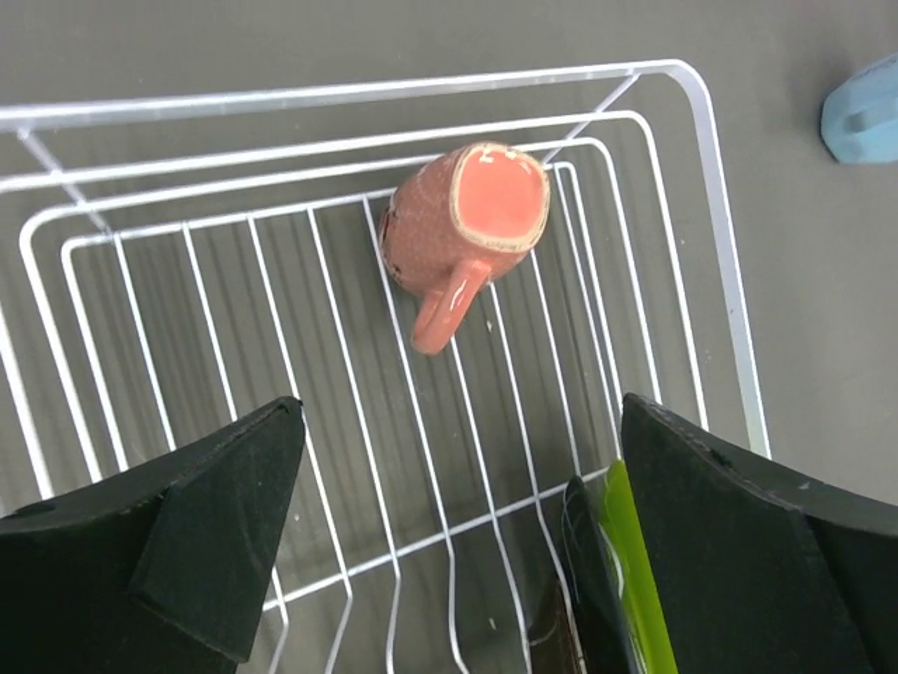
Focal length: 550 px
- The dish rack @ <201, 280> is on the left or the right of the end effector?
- left
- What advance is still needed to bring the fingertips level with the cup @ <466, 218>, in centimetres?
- approximately 9.4 centimetres
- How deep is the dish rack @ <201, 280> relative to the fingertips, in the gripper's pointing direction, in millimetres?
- approximately 119 millimetres
